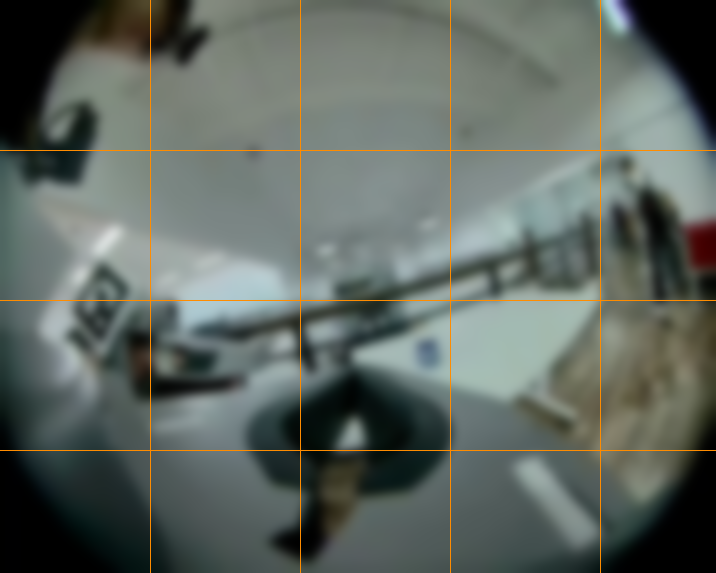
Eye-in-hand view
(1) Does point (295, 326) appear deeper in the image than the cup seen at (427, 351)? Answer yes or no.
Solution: Yes
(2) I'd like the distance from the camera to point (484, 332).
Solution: Roughly 23.3 inches
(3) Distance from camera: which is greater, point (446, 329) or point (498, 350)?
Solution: Point (446, 329)
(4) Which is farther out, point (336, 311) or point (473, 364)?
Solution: Point (336, 311)
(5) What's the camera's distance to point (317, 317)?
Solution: Roughly 37.5 inches
